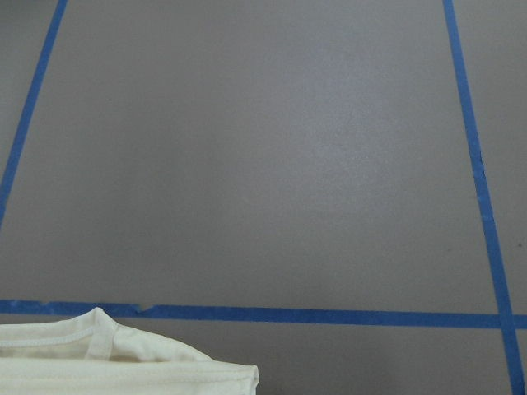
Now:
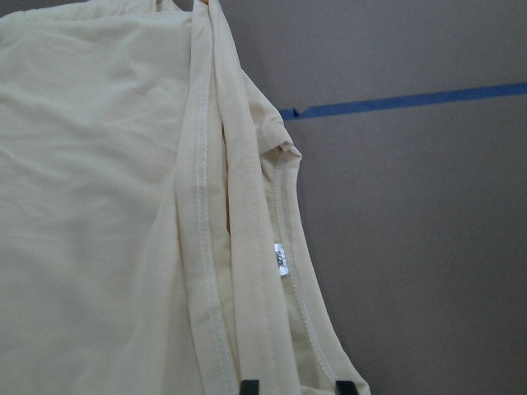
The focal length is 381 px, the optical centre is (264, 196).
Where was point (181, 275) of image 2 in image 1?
out of view
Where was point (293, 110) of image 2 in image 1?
[136, 306]
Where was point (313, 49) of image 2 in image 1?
[176, 232]
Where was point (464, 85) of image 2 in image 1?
[316, 302]
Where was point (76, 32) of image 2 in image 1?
out of view
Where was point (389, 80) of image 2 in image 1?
[242, 283]
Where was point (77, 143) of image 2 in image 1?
out of view
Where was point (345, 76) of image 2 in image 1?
[199, 271]
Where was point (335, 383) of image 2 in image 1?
out of view
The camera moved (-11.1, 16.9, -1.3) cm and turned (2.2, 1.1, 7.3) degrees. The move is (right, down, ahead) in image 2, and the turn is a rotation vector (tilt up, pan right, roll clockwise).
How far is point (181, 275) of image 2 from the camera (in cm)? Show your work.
Same point in image 1: out of view, so can't triangulate
Estimated depth ≈ 23.6 cm
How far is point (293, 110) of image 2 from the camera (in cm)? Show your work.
Same point in image 1: (136, 306)
Lens distortion: small
With the camera's turn undone = (136, 306) rotated by (-2.2, -1.1, -7.3) degrees = (142, 339)
Parallax in y = 339 - 110 = 229 px
Pixels from centre = 339 - 196 = 143 px
Depth = (focal length × move down - pixels from centre × move ahead) / parallax = (381 × 16.9 - 143 × (-1.3)) / 229 = (6438.9 - (-185.9)) / 229 = 6624.8 / 229 = 28.9 cm
